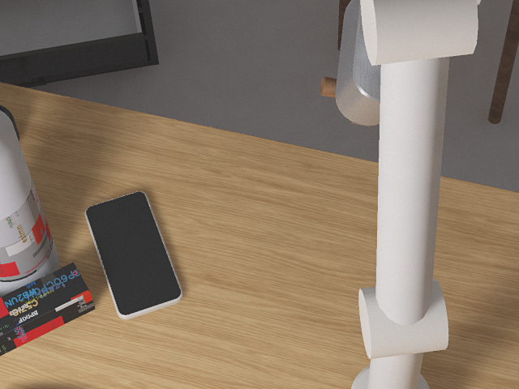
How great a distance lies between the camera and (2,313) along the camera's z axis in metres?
1.187

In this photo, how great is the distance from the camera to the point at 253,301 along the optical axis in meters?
1.228

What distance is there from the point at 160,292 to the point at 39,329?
5.24 inches

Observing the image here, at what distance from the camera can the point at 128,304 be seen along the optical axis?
1.222 m

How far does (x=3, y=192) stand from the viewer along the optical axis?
108.4cm

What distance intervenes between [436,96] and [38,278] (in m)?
0.585

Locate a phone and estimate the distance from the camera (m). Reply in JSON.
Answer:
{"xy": [133, 255], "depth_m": 1.256}

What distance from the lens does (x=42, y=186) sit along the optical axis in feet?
4.339

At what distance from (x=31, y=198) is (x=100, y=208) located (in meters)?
0.164

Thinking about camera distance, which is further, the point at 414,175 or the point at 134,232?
the point at 134,232

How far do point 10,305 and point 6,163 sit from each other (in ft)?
0.645

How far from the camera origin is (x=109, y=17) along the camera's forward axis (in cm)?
227.9

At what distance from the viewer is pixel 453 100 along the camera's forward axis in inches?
97.72

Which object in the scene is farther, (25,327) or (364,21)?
(25,327)

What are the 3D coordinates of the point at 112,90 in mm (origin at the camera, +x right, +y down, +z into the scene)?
(-328, -232, 2532)

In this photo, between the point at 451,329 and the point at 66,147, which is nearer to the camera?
the point at 451,329

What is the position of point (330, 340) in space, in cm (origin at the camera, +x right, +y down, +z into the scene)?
(7.5, 15.4, 119.8)

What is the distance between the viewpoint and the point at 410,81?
774mm
